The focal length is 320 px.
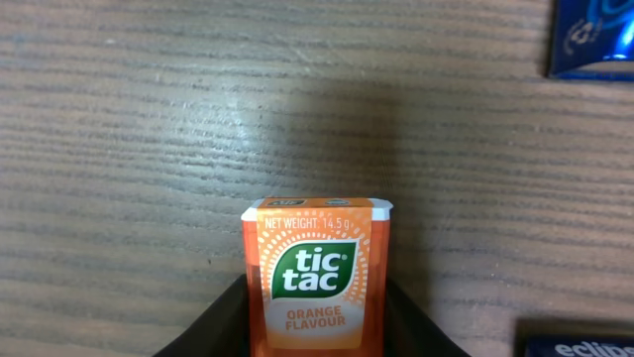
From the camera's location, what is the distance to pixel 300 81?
93mm

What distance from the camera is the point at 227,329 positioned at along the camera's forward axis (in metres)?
0.072

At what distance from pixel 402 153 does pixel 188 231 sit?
0.069 m

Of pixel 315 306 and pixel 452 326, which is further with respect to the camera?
pixel 452 326

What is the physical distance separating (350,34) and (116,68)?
0.068 m

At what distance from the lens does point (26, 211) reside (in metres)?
0.096

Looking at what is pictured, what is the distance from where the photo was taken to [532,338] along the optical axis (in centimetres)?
10.1

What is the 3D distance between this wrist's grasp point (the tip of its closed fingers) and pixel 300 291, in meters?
0.023

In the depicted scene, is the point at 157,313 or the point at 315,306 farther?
the point at 157,313

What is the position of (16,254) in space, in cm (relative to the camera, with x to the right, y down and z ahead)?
(-9.0, 2.3, 9.7)

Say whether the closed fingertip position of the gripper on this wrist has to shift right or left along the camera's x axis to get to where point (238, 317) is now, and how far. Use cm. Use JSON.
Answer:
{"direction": "left", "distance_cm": 1.8}

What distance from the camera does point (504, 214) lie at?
0.097 metres

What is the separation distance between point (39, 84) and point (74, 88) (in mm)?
10

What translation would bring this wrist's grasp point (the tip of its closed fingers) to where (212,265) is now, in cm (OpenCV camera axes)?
(-3.0, -0.9, 0.2)

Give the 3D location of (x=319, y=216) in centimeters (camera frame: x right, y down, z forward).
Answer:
(0.2, 0.8, 7.3)

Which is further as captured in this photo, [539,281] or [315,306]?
[539,281]

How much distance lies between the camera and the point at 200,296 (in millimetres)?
99

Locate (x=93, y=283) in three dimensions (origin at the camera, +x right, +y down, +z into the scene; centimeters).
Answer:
(-6.7, 3.2, 9.9)

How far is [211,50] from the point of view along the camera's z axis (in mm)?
92

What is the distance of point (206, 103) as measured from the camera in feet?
0.310

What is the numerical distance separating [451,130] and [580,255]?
55mm

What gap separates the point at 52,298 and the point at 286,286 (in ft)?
0.262

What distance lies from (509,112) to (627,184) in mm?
42

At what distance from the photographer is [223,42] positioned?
9.2 centimetres
